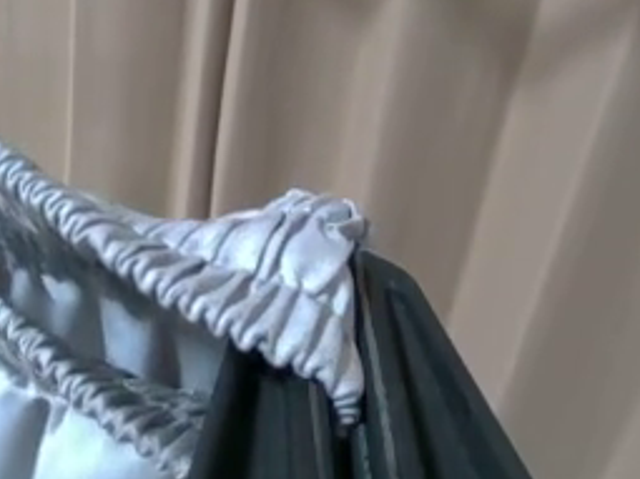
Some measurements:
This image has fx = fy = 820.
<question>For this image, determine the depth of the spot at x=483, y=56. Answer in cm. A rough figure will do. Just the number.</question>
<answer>72</answer>
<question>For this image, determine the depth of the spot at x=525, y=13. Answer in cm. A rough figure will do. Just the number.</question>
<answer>67</answer>
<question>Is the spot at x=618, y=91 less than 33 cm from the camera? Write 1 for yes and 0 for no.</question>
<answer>0</answer>
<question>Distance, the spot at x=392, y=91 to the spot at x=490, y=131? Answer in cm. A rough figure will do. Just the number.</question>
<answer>9</answer>
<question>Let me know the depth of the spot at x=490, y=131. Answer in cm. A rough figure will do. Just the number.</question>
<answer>74</answer>
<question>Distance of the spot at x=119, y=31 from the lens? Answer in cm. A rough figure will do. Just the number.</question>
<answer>91</answer>
